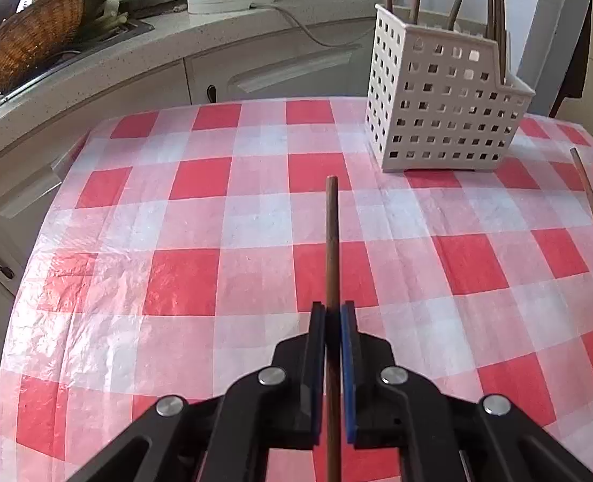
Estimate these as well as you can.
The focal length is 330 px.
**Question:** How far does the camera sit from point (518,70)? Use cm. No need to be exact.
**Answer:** 44 centimeters.

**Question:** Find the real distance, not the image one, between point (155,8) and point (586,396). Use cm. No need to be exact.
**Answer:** 80 centimeters.

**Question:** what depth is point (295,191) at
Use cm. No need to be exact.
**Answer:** 29 centimeters.

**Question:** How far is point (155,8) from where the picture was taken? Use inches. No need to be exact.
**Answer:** 18 inches.

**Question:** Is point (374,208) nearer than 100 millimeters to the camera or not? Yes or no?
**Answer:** No.

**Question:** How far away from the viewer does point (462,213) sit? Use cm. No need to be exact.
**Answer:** 28 centimeters.

